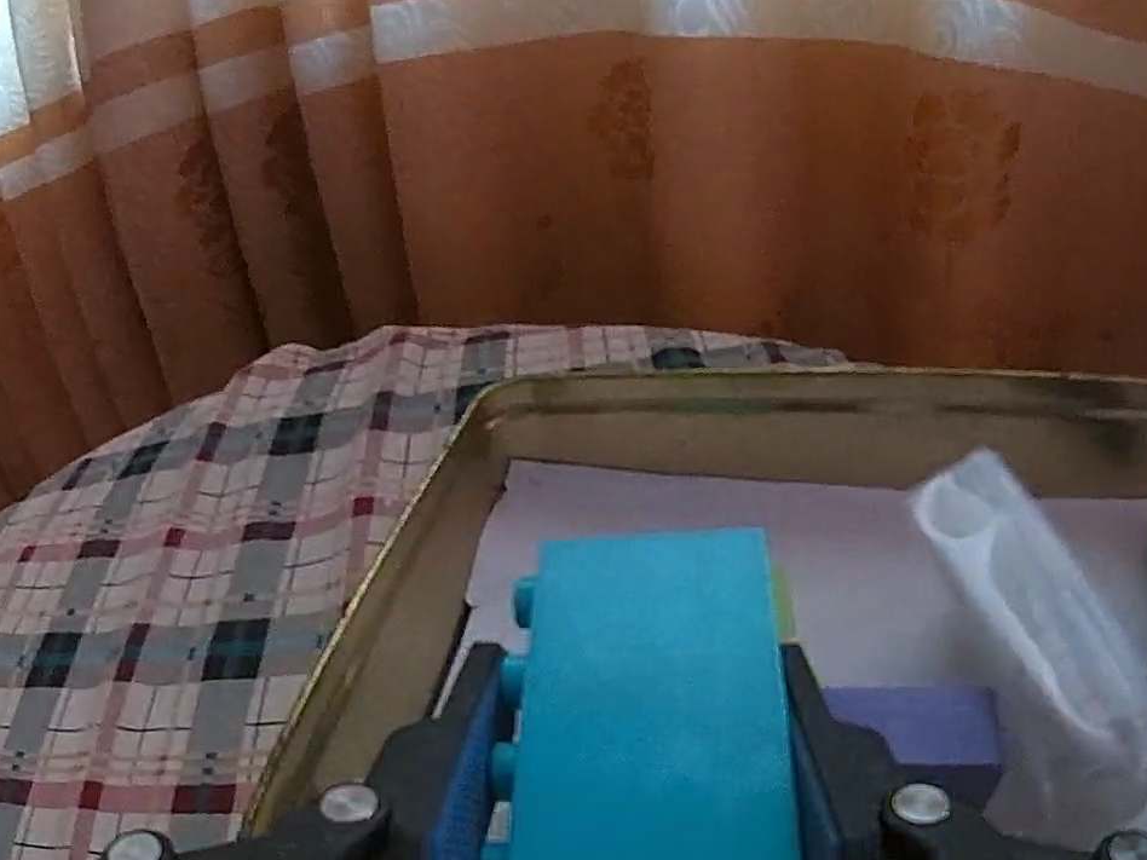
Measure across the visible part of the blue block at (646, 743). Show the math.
Physical span ≈ 3.7 cm
Opposite edges: (517, 751), (788, 736)
Span in pixels = √((788 - 517)² + (751 - 736)²) = 271 px
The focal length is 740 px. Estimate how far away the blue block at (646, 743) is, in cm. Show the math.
Depth = focal length × physical span / span in pixels = 740 × 3.7 / 271 = 10.1 cm
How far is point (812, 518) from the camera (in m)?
0.210
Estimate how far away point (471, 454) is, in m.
0.201
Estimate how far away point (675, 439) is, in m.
0.212
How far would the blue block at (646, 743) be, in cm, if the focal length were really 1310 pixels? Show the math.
Depth = focal length × physical span / span in pixels = 1310 × 3.7 / 271 = 17.9 cm
